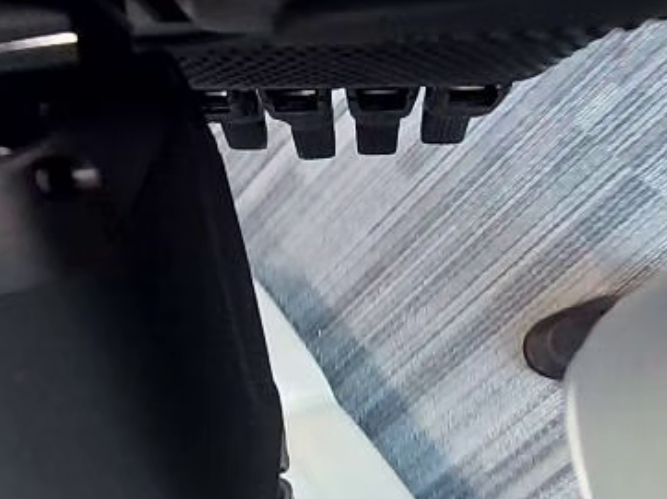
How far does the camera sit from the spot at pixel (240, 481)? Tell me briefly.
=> Approximately 2.6in.
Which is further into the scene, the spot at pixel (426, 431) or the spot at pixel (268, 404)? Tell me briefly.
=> The spot at pixel (426, 431), I'd say.
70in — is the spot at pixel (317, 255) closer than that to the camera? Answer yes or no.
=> Yes.
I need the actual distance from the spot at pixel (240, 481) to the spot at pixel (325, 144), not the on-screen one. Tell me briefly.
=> Straight line: 2.8in.
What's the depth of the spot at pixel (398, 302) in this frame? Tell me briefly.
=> It's 25.5in away.
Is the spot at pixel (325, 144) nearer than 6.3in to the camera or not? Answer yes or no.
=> Yes.
